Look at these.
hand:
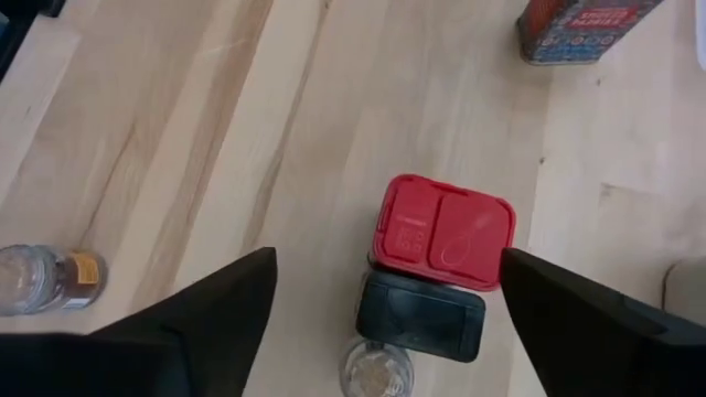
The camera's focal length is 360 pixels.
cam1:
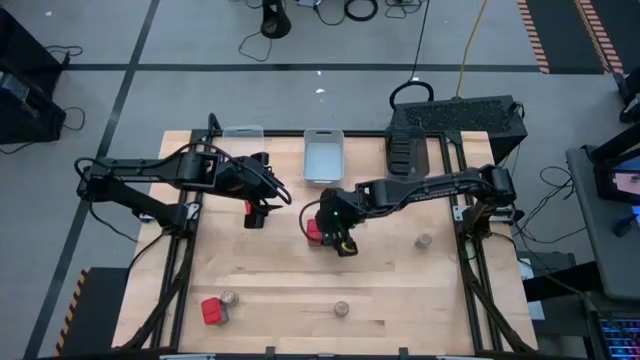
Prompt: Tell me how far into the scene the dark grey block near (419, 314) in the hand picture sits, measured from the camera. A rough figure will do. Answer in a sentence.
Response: Measured from the camera, the dark grey block near (419, 314) in the hand picture is 164 mm away.

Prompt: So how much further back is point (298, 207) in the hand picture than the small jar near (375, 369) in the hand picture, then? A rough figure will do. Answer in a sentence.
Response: The distance from the camera to point (298, 207) in the hand picture exceeds that to the small jar near (375, 369) in the hand picture by 79 mm.

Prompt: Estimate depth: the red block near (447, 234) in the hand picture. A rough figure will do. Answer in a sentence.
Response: Along the camera's viewing axis, the red block near (447, 234) in the hand picture is 173 mm out.

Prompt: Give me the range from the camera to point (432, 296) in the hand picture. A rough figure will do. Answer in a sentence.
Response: Point (432, 296) in the hand picture appears at a camera distance of 166 mm.

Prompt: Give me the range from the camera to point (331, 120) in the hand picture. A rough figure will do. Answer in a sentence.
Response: Relative to the camera, point (331, 120) in the hand picture sits at a depth of 272 mm.

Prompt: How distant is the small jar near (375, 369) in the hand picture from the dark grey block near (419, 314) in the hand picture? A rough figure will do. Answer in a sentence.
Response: Between the dark grey block near (419, 314) in the hand picture and the small jar near (375, 369) in the hand picture, the distance is 40 mm.

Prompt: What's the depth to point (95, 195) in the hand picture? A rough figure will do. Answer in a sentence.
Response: From where the picture was taken, point (95, 195) in the hand picture is about 258 mm away.

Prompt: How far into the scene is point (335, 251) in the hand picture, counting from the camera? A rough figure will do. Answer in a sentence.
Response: The distance from the camera to point (335, 251) in the hand picture is 250 mm.

